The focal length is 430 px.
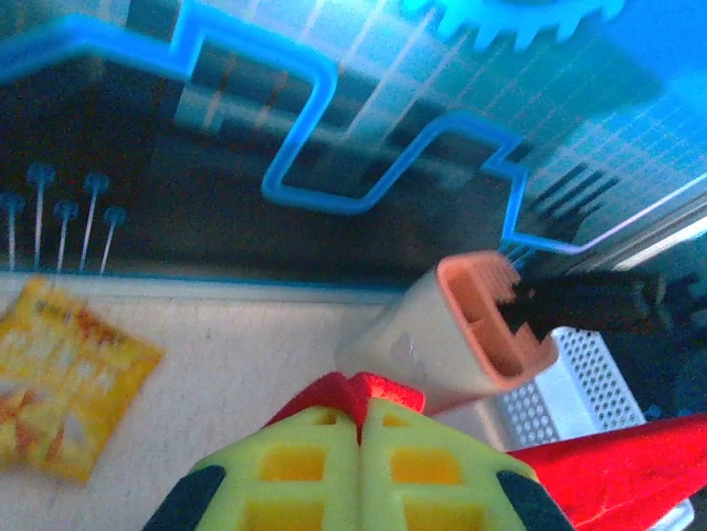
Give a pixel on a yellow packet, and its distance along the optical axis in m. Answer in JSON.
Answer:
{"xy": [67, 370], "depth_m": 0.345}

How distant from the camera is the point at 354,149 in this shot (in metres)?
0.39

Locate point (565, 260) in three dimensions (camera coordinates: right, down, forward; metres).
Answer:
(0.379, -0.008, 0.766)

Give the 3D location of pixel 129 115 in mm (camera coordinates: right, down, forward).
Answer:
(-158, -105, 301)

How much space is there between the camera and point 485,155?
44.8 centimetres

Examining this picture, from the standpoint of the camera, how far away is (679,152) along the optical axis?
53.7 centimetres

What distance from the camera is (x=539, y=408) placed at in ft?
1.93

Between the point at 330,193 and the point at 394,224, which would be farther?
the point at 394,224

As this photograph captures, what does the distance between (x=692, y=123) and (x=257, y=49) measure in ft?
1.63

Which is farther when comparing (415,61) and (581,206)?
(581,206)

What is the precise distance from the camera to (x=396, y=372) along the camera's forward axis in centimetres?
44.1

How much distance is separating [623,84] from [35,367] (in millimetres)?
571

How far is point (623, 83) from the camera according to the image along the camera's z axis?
0.41 metres

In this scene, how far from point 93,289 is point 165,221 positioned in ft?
0.35

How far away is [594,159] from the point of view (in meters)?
0.51

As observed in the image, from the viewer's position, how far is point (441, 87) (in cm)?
35.3

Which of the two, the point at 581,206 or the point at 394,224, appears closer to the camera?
the point at 394,224

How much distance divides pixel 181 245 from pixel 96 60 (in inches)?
8.36
